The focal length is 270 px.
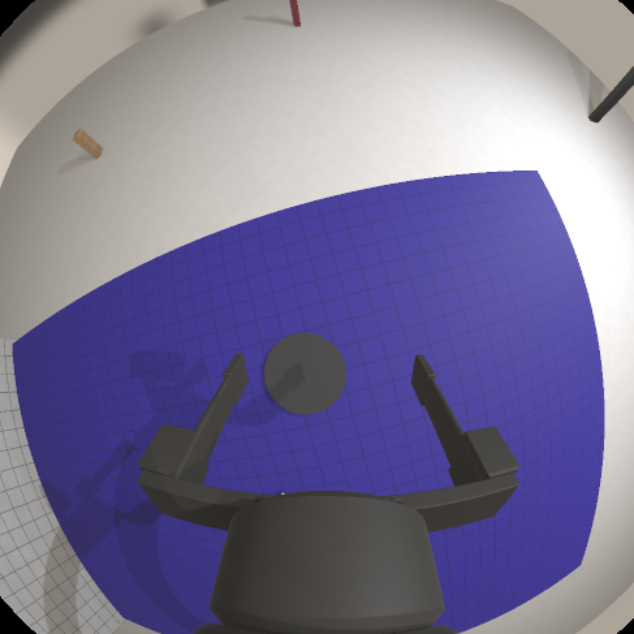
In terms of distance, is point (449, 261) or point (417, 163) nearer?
point (449, 261)

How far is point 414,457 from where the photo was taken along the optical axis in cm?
25.5

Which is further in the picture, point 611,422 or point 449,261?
point 611,422

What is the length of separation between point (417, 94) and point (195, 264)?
156.4 cm

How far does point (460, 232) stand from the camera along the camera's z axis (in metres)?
0.28

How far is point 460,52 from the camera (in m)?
1.09

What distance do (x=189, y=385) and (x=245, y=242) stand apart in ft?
0.60

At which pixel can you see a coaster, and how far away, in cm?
[305,374], 27.3 cm

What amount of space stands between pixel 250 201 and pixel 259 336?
0.94 m

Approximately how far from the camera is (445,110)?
3.373 ft

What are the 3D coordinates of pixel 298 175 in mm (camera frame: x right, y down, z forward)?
(-82, -610, 1041)

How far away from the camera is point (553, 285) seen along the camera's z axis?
10.14 inches

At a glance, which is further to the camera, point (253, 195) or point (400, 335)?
point (253, 195)

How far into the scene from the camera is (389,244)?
284 mm

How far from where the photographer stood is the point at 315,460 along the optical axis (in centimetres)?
26.5

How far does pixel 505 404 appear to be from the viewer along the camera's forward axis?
0.25m

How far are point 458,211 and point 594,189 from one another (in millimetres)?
1829

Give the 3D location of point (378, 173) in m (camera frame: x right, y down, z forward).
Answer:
(0.257, -0.612, 1.010)
